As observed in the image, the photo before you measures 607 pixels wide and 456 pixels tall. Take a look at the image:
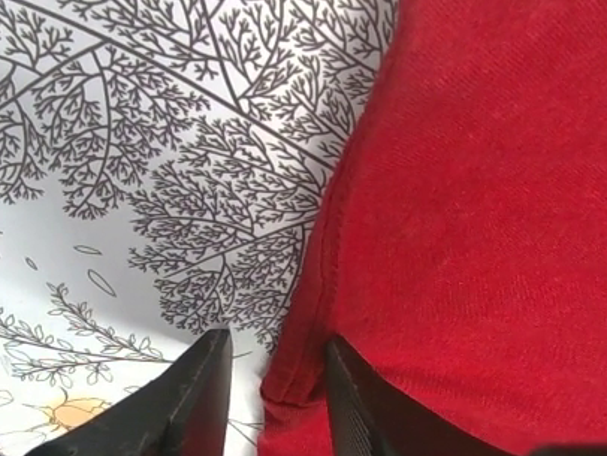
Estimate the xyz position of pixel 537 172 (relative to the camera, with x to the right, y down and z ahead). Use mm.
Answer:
(50, -12, 129)

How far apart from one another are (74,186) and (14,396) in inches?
2.95

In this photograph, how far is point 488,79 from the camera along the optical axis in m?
0.115

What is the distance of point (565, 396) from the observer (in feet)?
0.567

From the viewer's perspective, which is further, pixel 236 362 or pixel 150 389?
pixel 236 362

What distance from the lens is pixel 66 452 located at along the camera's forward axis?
7.0 cm

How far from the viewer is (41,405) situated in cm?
16.0

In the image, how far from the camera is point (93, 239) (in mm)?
129

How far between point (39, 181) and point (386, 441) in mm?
88

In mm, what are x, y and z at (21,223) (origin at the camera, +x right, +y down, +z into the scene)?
(-62, -1, 126)

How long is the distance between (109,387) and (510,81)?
12.4cm

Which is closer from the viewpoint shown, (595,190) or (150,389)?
(150,389)

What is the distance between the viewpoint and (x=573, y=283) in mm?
148

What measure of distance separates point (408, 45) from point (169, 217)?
2.33 inches

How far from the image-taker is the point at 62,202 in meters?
0.123

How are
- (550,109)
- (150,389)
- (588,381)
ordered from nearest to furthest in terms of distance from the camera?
(150,389)
(550,109)
(588,381)

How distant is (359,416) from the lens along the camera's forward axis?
3.61 inches

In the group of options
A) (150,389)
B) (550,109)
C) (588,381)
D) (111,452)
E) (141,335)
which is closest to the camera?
(111,452)

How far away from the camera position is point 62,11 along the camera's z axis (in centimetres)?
10.2

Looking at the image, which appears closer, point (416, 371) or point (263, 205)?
point (263, 205)

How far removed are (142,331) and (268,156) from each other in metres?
0.058

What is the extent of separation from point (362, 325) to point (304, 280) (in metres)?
0.022

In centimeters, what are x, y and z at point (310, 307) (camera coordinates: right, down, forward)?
(0.2, 1.9, 14.2)
